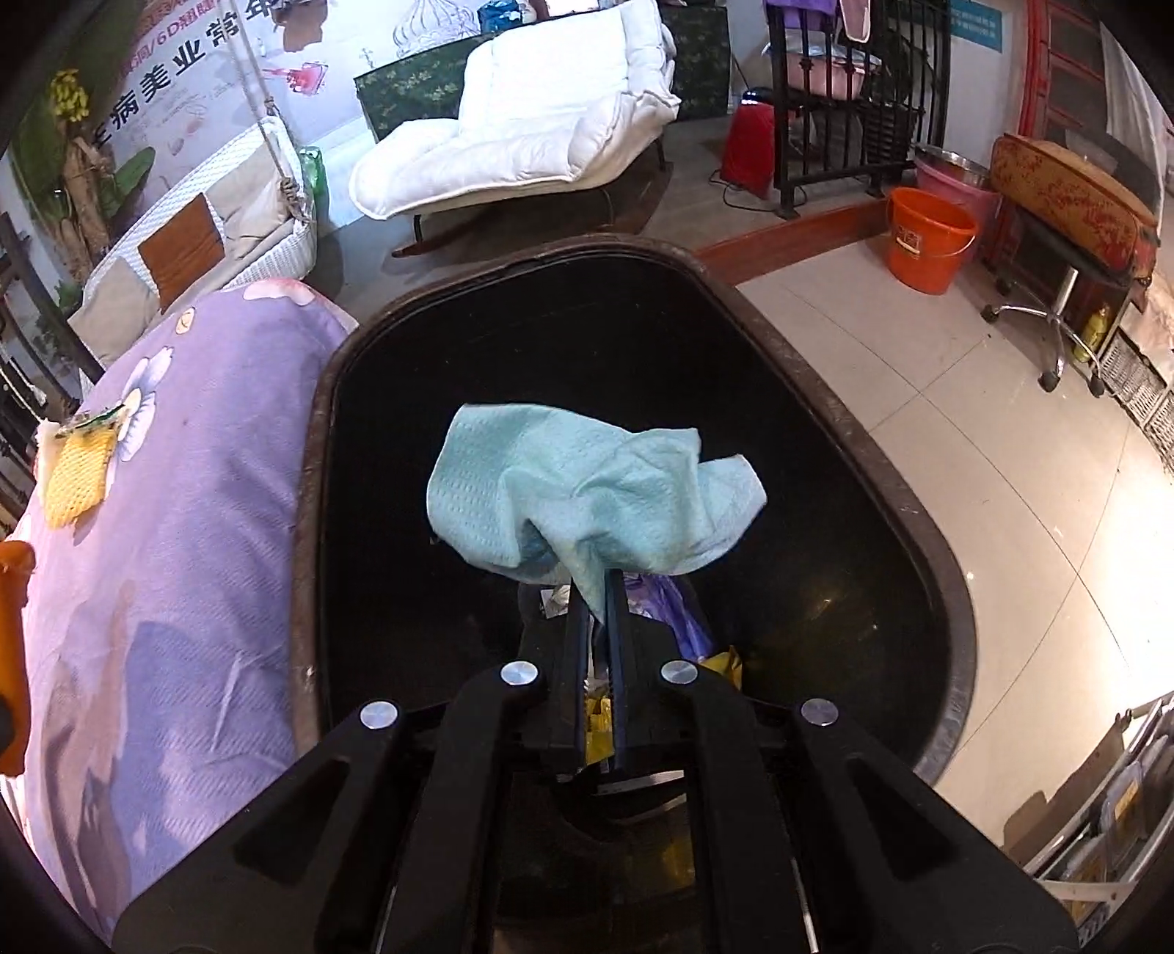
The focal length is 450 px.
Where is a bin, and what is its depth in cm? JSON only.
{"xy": [308, 470], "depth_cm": 16.2}
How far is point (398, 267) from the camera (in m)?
1.255
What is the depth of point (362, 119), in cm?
153.1
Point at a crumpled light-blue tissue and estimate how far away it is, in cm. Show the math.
Position in the image: (587, 483)
Opposite edges: (445, 437), (720, 556)
Span in pixels = √((720 − 445)² + (556 − 437)²) = 300 px
Actual span ≈ 8.1 cm
Distance from the camera = focal length × actual span / span in pixels = 450 × 8.1 / 300 = 12.2 cm
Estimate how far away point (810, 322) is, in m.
1.019
